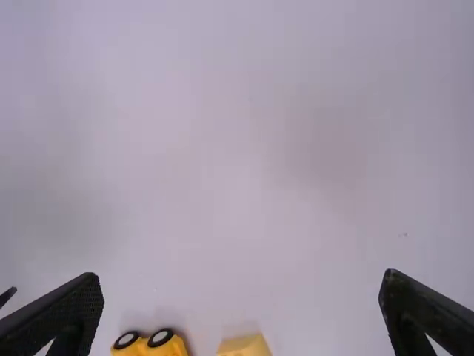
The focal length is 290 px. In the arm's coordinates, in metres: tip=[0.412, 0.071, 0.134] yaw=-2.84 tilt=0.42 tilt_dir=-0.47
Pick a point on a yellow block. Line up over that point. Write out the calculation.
Yellow block: at (244, 345)
Where the gripper would land: (299, 190)
Gap right in the picture ≈ -0.048 m
Gap up in the picture ≈ -0.157 m
Picture right, in the arm's axes = (cos(yaw), sin(yaw)) = (cos(-2.84), sin(-2.84)) = (-0.955, -0.297)
Picture up, in the arm's axes = (-sin(yaw), cos(yaw)) = (0.297, -0.955)
Move = gap right · picture right + gap up · picture up = -0.048 · (-0.955, -0.297) + (-0.157) · (0.297, -0.955) = (-0.001, 0.164) m
Target = tip + move = (0.412, 0.071) + (-0.001, 0.164) = (0.411, 0.235) m
Distance to move = √((-0.001)² + 0.164²) = 0.164 m
Already lined up (within 0.02 m)? 0.164 ≥ 0.02, so no
